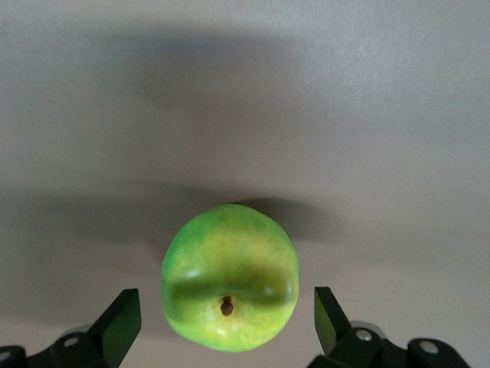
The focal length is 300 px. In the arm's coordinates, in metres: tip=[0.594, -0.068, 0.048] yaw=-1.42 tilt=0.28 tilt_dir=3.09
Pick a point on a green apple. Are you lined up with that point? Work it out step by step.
Green apple: at (230, 285)
Going straight down, the gripper lands at: (227, 293)
Gap right in the image ≈ 0.003 m
Gap up in the image ≈ 0.016 m
Image right, in the arm's axes = (cos(yaw), sin(yaw)) = (cos(-1.42), sin(-1.42)) = (0.150, -0.989)
Image up, in the arm's axes = (-sin(yaw), cos(yaw)) = (0.989, 0.150)
Move = gap right × image right + gap up × image up = 0.003 × (0.150, -0.989) + 0.016 × (0.989, 0.150) = (0.016, -0.001) m
Goal = tip + move = (0.594, -0.068) + (0.016, -0.001) = (0.610, -0.069) m
Distance to move = √(0.016² + (-0.001)²) = 0.016 m
Lined up (within 0.02 m)? 0.016 < 0.02, so yes
